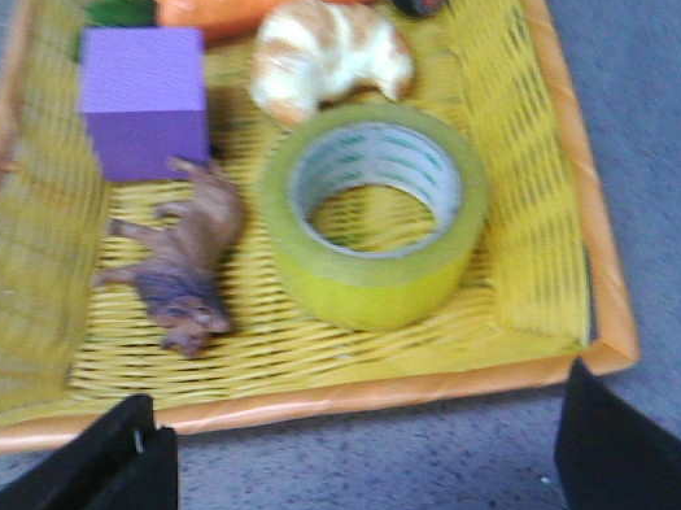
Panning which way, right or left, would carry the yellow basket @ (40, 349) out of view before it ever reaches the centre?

right

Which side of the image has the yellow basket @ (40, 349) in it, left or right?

left

